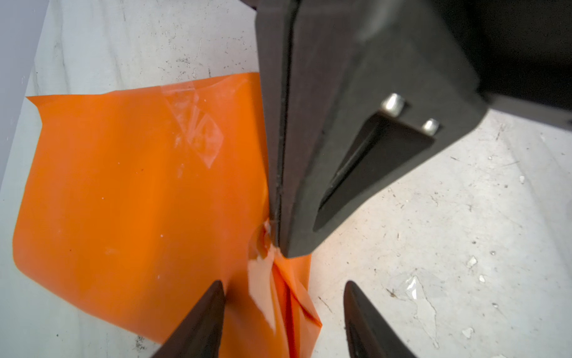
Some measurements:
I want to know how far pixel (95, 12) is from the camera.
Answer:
28.7 cm
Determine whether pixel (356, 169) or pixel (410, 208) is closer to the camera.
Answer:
pixel (356, 169)
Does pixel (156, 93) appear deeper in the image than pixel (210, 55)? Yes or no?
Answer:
no
